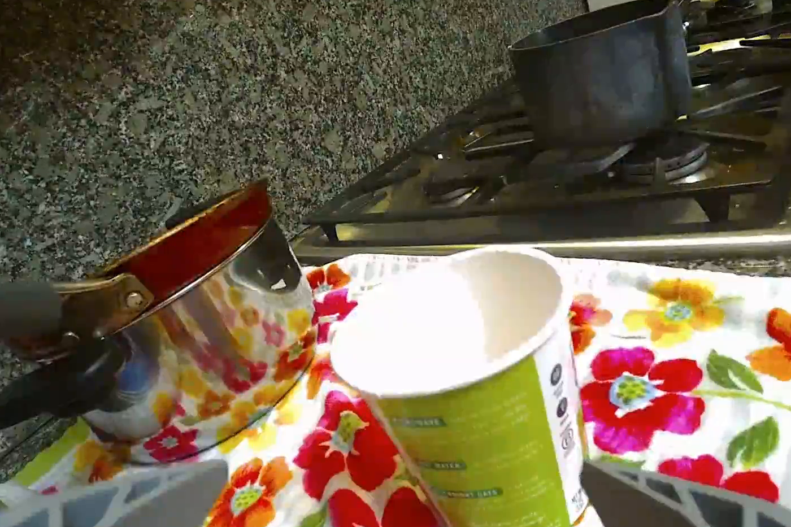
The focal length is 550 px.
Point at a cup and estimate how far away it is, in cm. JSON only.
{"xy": [471, 383], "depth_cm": 15.6}
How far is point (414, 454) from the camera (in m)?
0.19
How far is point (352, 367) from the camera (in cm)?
18.7
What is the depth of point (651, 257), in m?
0.35
